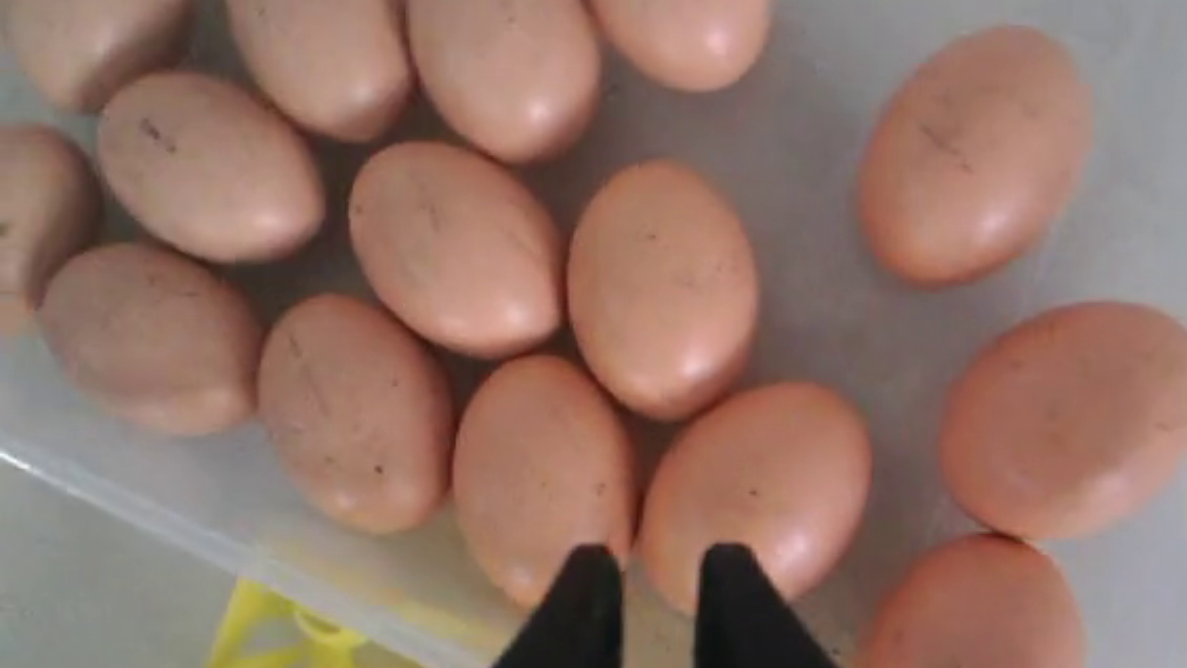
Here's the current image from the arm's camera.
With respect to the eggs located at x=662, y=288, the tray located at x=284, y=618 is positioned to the left in the frame.
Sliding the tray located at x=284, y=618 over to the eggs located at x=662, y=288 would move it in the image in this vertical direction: up.
